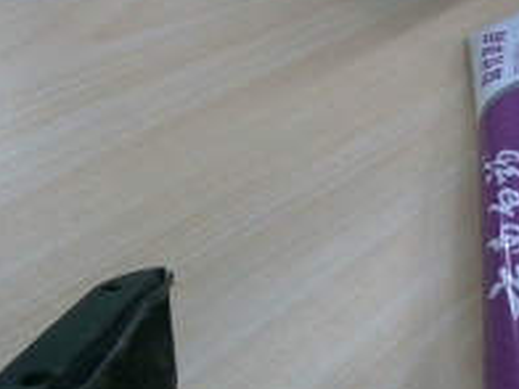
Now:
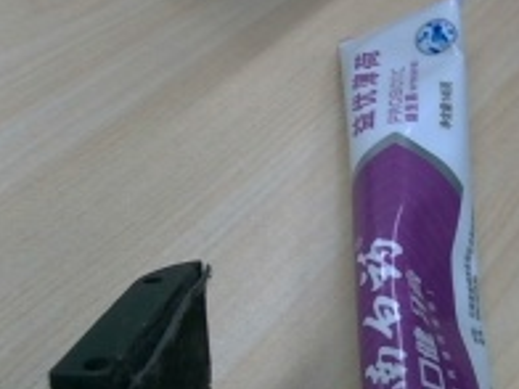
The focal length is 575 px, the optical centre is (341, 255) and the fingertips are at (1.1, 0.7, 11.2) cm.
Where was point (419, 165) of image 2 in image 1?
out of view
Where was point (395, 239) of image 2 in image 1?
out of view
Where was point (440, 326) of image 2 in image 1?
out of view
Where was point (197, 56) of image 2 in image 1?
[349, 31]
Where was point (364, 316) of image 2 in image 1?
[488, 205]
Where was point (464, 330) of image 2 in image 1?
out of view
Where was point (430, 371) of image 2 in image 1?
out of view
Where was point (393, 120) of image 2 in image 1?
[518, 72]
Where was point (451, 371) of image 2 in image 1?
out of view
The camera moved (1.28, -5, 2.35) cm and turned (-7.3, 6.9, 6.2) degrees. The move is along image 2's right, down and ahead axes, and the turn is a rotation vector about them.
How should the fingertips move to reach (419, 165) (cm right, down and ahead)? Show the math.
Same point in image 1: out of view, so can't triangulate
Depth ≈ 14.8 cm
Right of the camera = (x - centre x) × depth / focal length = (419 - 341) × 14.8 / 575 = 2.0 cm
Down from the camera = (y - centre y) × depth / focal length = (165 - 255) × 14.8 / 575 = -2.3 cm
From the fingertips = (right, down, depth) - fingertips = (2.0, -2.3, 14.8) - (1.1, 0.7, 11.2) = (0.9, -3.0, 3.6) cm
Between the fingers? no
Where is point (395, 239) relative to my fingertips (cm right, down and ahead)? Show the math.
Same point in image 1: out of view, so can't triangulate
Depth ≈ 13.6 cm
Right of the camera = (x - centre x) × depth / focal length = (395 - 341) × 13.6 / 575 = 1.3 cm
Down from the camera = (y - centre y) × depth / focal length = (239 - 255) × 13.6 / 575 = -0.4 cm
From the fingertips = (right, down, depth) - fingertips = (1.3, -0.4, 13.6) - (1.1, 0.7, 11.2) = (0.2, -1.1, 2.4) cm
Between the fingers? no
